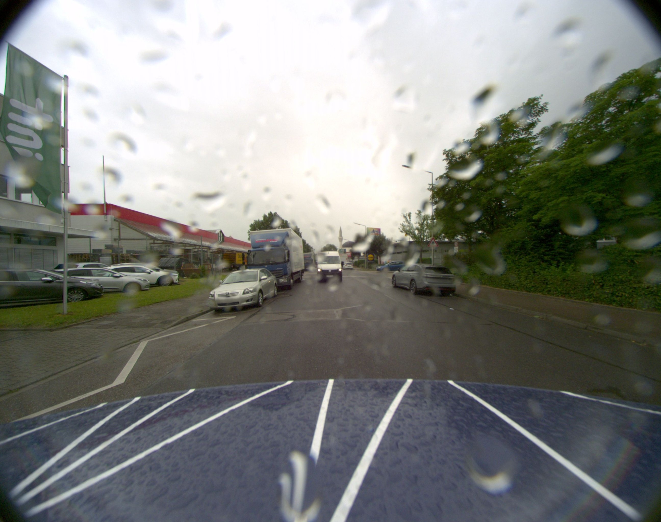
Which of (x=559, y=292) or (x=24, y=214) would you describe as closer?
(x=559, y=292)

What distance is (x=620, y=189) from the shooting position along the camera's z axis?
295 inches

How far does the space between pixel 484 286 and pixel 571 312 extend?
5.26 metres

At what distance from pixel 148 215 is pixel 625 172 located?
150ft

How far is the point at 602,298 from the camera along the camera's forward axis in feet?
23.7

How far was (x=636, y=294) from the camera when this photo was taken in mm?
6413

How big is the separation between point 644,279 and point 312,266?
40878 millimetres

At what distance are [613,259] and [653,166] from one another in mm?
2770

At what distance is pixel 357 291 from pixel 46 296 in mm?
12944

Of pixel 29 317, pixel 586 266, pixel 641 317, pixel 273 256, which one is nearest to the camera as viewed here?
pixel 641 317

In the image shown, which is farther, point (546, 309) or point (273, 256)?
point (273, 256)

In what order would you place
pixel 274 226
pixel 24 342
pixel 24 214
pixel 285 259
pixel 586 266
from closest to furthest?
1. pixel 24 342
2. pixel 586 266
3. pixel 285 259
4. pixel 24 214
5. pixel 274 226

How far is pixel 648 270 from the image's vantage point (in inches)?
248

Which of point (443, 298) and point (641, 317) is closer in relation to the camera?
point (641, 317)

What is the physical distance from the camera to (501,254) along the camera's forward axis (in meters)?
11.8

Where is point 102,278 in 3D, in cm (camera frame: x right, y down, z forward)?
(-1145, 77, 1160)

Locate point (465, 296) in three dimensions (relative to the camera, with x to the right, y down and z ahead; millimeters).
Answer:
(6179, 1528, 10733)

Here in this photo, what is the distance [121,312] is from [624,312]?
15580 mm

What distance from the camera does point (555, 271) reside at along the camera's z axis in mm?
8980

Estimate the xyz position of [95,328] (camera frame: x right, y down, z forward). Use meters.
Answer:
(-6.49, 1.79, 6.39)

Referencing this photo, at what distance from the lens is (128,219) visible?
101 feet

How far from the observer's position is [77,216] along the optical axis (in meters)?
28.1

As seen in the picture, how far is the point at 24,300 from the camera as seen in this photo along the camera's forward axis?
8465mm
